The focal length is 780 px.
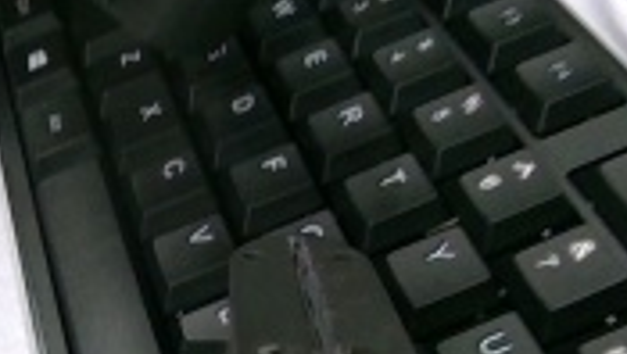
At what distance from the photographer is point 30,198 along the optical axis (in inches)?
6.58

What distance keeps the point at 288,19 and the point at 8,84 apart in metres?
0.073

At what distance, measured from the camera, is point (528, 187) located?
0.480ft

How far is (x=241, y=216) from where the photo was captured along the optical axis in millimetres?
153

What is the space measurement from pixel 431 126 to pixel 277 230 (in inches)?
1.47

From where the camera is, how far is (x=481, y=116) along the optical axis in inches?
6.23

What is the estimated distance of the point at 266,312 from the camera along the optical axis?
3.05 inches

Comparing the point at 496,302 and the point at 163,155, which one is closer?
the point at 496,302

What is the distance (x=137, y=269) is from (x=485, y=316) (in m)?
0.065

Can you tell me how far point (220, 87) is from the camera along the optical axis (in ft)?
0.574

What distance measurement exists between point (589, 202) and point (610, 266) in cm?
1.7

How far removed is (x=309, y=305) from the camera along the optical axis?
7.9 centimetres

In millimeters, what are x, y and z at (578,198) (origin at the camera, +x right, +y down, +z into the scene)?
(47, 4, 148)

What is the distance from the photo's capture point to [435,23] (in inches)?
7.16

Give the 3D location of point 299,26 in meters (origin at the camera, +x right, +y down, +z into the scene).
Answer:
(-0.004, -0.034, 0.183)

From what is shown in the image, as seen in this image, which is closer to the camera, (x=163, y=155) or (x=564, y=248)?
(x=564, y=248)

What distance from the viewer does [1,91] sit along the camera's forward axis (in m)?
0.191

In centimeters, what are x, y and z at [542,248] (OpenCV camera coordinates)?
(3.8, 1.3, 13.8)

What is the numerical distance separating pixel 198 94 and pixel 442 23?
0.056m

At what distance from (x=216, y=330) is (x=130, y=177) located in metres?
0.044
